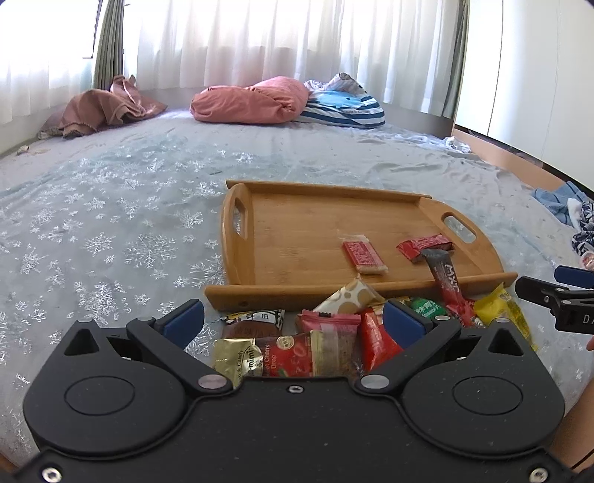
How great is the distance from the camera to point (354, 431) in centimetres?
4.4

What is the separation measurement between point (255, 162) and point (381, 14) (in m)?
1.56

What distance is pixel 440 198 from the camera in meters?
0.55

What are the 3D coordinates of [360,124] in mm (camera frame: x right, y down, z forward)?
(322, -550, 1289)

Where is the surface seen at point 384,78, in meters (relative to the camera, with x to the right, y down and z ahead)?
(0.563, -0.998, 1.507)

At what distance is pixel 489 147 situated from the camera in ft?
3.90

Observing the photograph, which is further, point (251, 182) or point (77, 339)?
point (251, 182)

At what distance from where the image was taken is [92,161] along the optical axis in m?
0.52

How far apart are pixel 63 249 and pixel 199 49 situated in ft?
5.22

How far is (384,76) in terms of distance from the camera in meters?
1.50

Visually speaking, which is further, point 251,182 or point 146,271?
point 251,182

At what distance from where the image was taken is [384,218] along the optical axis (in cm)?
40.6

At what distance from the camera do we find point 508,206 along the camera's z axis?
0.59 metres

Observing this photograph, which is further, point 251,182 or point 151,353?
point 251,182

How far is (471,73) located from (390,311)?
182.7 centimetres

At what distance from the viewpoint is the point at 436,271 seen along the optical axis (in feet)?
0.81

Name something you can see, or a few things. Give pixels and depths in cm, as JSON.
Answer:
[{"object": "wooden tray", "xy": [238, 260], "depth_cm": 24.8}, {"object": "small red wafer packet", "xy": [362, 253], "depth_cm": 30.3}, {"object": "snowflake bedsheet", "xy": [111, 223], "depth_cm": 31.0}]

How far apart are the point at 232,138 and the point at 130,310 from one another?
709mm
